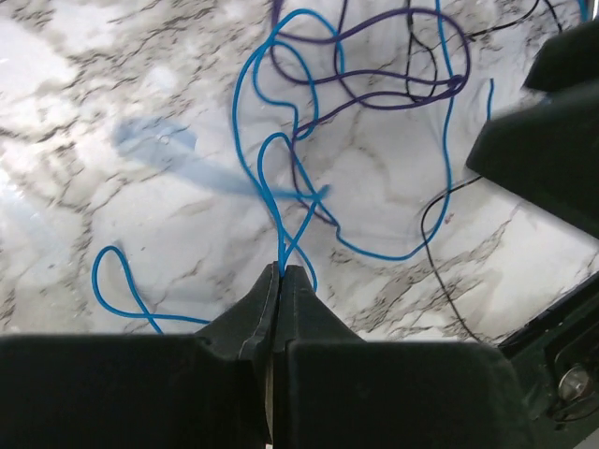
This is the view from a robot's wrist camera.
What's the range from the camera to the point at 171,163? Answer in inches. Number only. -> 6.2
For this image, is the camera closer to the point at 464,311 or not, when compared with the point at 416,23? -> Nope
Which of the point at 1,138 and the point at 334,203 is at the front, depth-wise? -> point at 1,138
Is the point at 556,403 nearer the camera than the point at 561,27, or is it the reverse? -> point at 561,27
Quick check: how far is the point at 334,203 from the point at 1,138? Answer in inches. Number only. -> 5.5
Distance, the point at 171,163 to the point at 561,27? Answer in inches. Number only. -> 8.9
